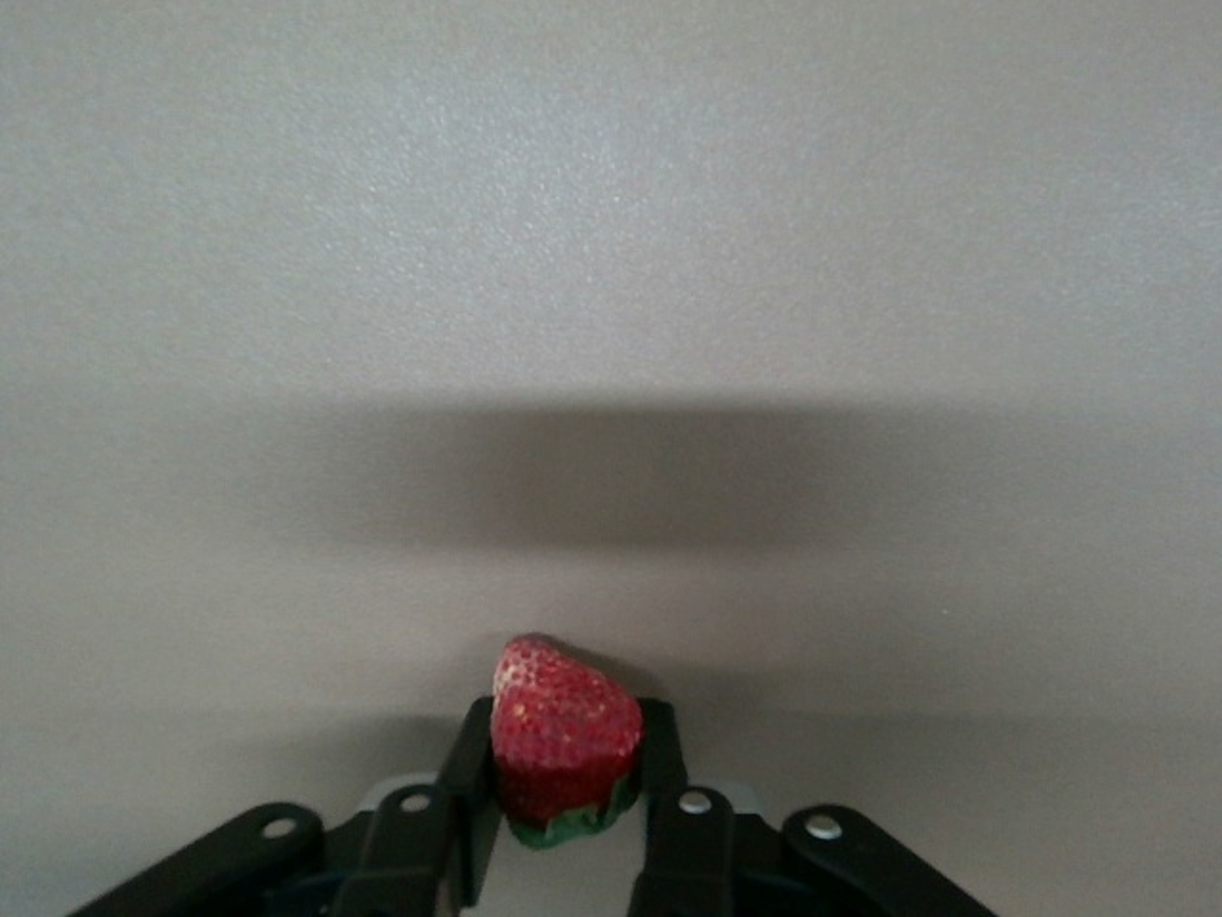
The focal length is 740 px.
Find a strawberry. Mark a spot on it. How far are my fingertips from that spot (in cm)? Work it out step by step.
Where the fingertips would meet: at (570, 746), depth: about 16.4 cm
Strawberry: at (564, 736), depth: about 13.2 cm
Forward = object depth - fingertip depth = 13.2 - 16.4 = -3.2 cm
Right of the fingertips: about 0.1 cm
Down from the fingertips: about -1.4 cm
Total distance = sqrt(forward^2 + right^2 + down^2) = sqrt((-3.2)^2 + 0.1^2 + (-1.4)^2) = 3.5 cm
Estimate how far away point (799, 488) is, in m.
0.14
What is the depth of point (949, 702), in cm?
15.2
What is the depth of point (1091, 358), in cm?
14.1
